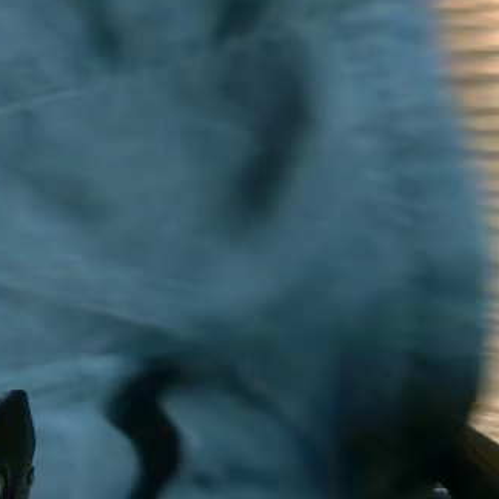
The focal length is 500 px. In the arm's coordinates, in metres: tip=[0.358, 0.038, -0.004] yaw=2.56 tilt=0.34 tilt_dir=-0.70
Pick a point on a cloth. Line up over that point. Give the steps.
Cloth: at (103, 165)
Where the gripper would land: (242, 379)
Gap right in the image ≈ -0.029 m
Gap up in the image ≈ 0.043 m
Image right, in the arm's axes = (cos(yaw), sin(yaw)) = (cos(2.56), sin(2.56)) = (-0.836, 0.549)
Image up, in the arm's axes = (-sin(yaw), cos(yaw)) = (-0.549, -0.836)
Move = gap right × image right + gap up × image up = -0.029 × (-0.836, 0.549) + 0.043 × (-0.549, -0.836) = (0.001, -0.052) m
Goal = tip + move = (0.358, 0.038) + (0.001, -0.052) = (0.359, -0.014) m
Length of the move = √(0.001² + (-0.052)²) = 0.052 m
Lined up before moving (within 0.02 m)? 0.052 ≥ 0.02, so no
